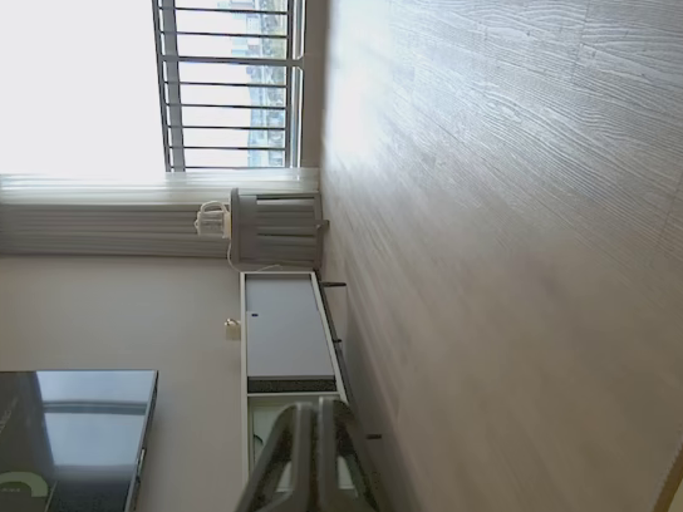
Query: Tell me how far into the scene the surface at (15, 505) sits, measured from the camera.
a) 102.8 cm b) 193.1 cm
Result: b
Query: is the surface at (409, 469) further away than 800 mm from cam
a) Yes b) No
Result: a
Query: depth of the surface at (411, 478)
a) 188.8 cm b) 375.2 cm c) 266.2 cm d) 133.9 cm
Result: a
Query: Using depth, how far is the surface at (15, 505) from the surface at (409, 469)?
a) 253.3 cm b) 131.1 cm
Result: b
